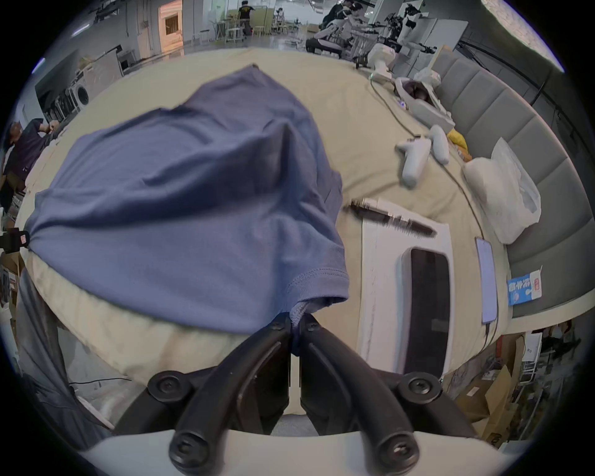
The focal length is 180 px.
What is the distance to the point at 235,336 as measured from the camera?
4.72 inches

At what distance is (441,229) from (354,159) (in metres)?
0.163

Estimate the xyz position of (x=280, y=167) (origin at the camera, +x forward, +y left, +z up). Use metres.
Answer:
(0.170, 0.017, 0.072)

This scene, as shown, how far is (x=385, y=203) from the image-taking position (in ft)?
0.644

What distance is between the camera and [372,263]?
0.541ft

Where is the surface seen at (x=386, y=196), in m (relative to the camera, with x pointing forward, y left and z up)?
(0.207, -0.116, 0.055)

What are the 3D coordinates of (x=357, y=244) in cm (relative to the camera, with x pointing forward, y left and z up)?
(17.1, -6.0, -0.6)

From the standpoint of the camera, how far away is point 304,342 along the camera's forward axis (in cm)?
7.9

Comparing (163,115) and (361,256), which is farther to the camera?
(163,115)

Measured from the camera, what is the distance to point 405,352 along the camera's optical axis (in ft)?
0.421

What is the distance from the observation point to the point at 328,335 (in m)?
0.079

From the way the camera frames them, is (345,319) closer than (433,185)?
Yes

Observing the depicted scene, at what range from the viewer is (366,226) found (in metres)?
0.180

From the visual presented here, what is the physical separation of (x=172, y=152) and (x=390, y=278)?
29.5 centimetres

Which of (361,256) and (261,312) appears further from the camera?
(361,256)

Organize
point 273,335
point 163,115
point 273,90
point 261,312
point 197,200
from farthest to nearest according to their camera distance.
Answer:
point 273,90 > point 163,115 > point 197,200 > point 261,312 > point 273,335

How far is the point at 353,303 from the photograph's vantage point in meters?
0.148

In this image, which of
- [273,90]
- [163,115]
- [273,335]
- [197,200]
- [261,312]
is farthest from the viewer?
[273,90]

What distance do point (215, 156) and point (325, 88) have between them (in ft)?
1.158

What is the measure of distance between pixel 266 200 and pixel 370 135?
23.2 centimetres

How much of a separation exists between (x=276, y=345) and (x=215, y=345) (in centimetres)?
7.6

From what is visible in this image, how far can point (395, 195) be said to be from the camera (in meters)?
0.211

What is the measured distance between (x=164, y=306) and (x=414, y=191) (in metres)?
0.333
